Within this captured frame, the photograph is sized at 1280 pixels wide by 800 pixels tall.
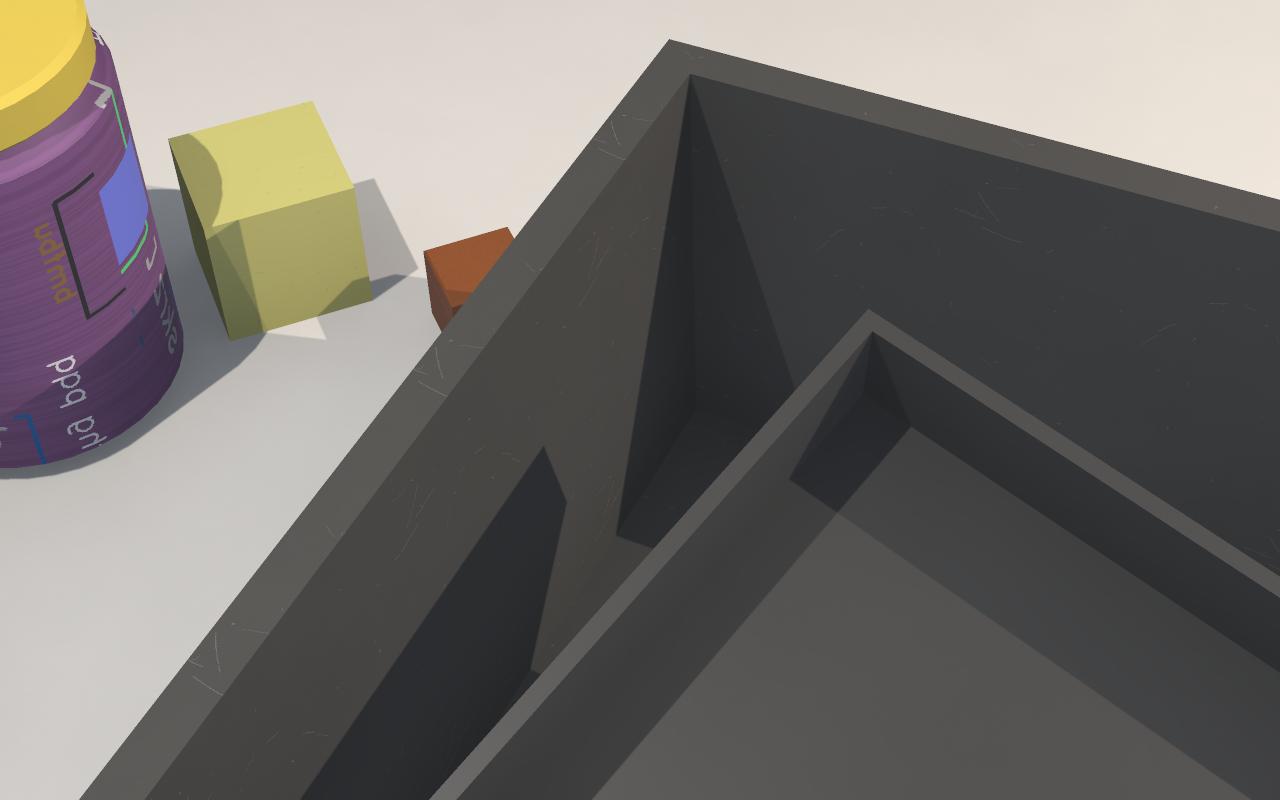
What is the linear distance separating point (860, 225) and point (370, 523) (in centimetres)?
16.1

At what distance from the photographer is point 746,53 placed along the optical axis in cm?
72.0

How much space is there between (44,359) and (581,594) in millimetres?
155

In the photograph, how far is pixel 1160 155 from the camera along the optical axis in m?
0.675

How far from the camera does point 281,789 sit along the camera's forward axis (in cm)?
42.6

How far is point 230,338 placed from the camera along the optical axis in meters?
0.629

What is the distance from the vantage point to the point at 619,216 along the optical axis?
1.647 ft

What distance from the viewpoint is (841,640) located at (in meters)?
0.451

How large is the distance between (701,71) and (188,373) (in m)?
0.193

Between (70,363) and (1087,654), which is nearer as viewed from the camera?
(1087,654)

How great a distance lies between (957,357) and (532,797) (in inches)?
6.83

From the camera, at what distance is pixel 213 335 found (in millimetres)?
632

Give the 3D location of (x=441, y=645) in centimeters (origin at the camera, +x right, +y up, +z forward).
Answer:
(-4.5, -5.5, 48.0)

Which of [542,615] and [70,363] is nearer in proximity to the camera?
[542,615]

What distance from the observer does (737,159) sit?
529 mm

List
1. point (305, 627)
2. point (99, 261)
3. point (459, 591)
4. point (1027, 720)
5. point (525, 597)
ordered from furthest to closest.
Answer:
point (99, 261)
point (525, 597)
point (459, 591)
point (1027, 720)
point (305, 627)

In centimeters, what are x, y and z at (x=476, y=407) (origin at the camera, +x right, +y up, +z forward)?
(-3.5, -0.2, 45.8)
